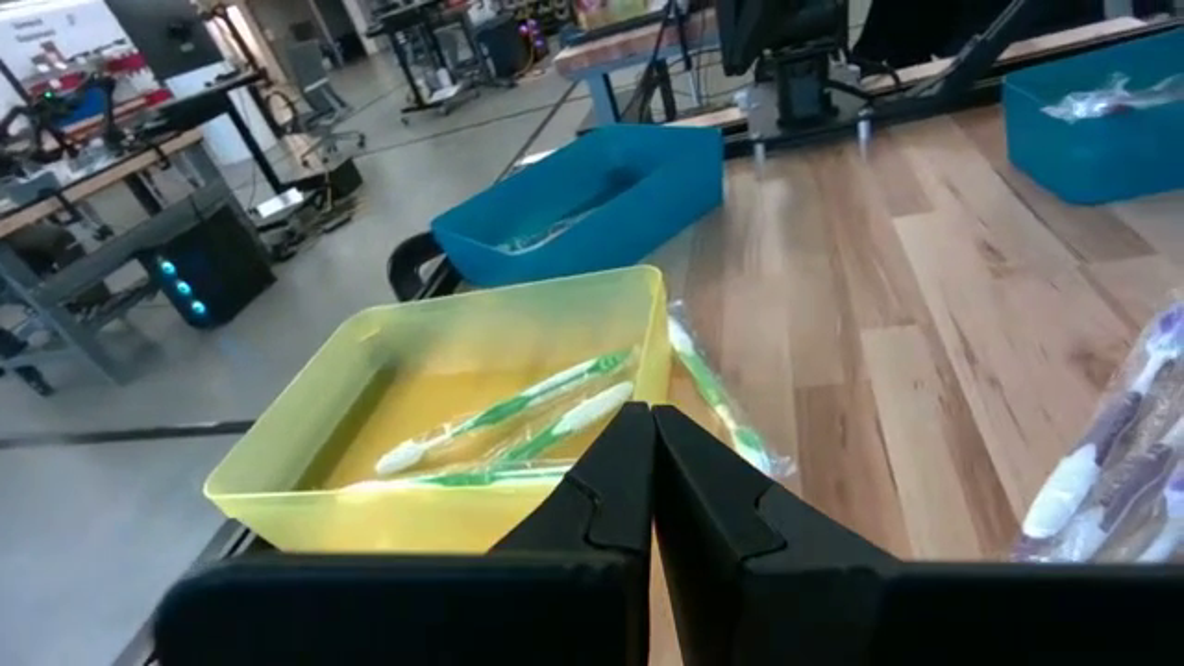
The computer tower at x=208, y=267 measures 20.9 inches across.
